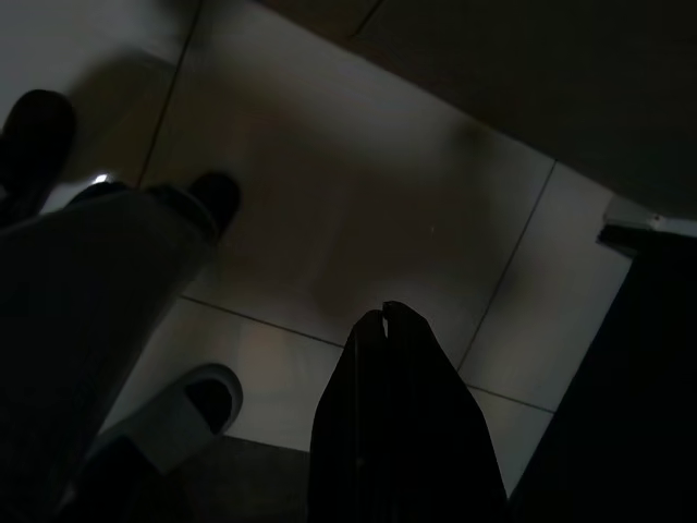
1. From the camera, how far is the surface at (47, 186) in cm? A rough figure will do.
55
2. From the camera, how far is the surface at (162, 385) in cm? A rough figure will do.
63
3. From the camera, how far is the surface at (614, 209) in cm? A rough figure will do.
69
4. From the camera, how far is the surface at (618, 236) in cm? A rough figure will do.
69
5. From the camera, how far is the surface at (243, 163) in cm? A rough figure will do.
59
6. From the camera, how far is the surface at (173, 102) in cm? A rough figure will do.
56
